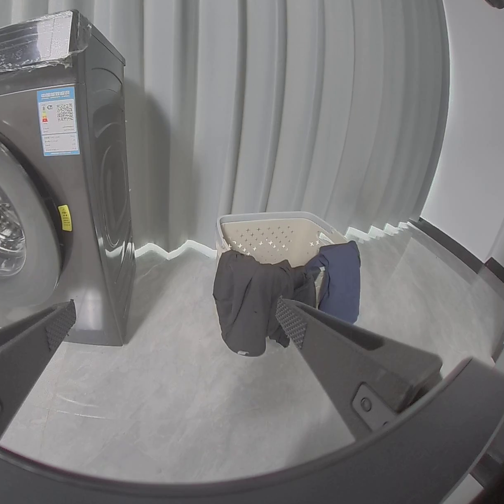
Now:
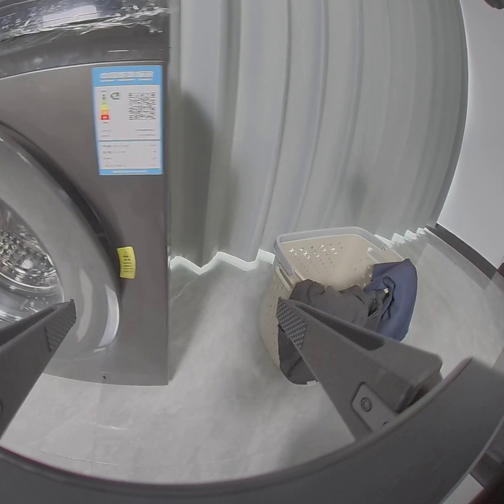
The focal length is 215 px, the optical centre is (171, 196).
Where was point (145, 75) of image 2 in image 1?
[65, 93]
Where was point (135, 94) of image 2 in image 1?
[60, 105]
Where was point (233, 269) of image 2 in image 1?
[200, 255]
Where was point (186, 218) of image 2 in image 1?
[153, 206]
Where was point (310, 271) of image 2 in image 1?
[259, 252]
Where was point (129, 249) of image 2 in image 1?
[65, 206]
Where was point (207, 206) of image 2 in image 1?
[170, 194]
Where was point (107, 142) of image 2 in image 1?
[47, 135]
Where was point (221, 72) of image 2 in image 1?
[177, 76]
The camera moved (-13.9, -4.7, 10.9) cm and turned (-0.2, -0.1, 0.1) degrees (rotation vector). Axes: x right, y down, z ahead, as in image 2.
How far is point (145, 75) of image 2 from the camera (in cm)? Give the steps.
Same point in image 1: (65, 93)
Lens distortion: too large to triangulate
Estimated depth ≈ 18.5 cm
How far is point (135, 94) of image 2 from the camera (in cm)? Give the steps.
Same point in image 1: (60, 105)
Lens distortion: too large to triangulate
Estimated depth ≈ 19.2 cm
